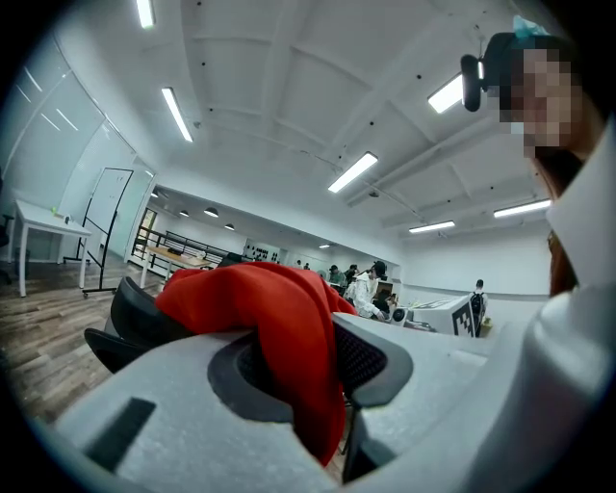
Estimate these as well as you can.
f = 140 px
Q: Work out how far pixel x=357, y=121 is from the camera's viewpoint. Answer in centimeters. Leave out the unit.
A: 203.8
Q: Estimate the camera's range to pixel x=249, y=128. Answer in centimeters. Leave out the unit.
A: 267.7
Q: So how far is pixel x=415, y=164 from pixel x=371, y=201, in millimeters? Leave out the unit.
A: 1919
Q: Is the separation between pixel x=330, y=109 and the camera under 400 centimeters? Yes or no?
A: Yes.
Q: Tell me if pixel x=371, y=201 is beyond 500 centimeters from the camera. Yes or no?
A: No.
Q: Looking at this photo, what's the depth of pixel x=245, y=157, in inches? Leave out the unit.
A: 140.3
